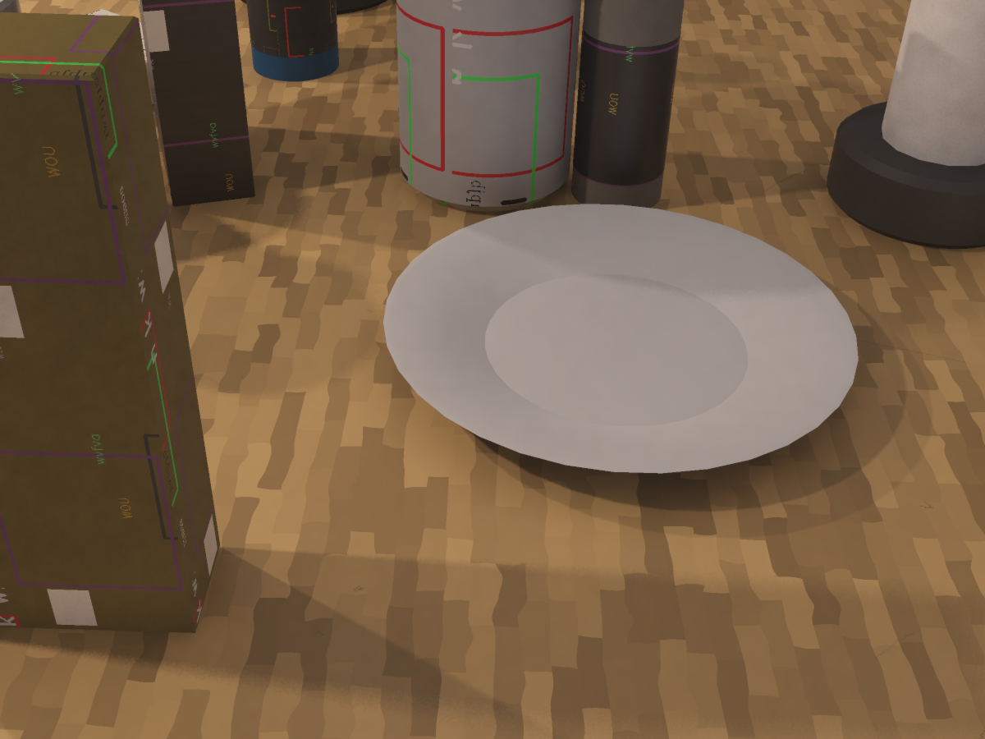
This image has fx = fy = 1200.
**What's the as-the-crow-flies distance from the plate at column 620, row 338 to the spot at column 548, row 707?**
18.8 cm.

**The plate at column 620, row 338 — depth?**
49.9 cm.

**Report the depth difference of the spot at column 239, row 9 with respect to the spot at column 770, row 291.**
28.8 cm.

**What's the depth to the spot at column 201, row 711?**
34.9 cm.

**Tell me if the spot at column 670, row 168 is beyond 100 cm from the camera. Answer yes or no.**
No.

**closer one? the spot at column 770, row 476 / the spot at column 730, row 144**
The spot at column 770, row 476.

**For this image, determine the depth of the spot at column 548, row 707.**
35.3 cm.

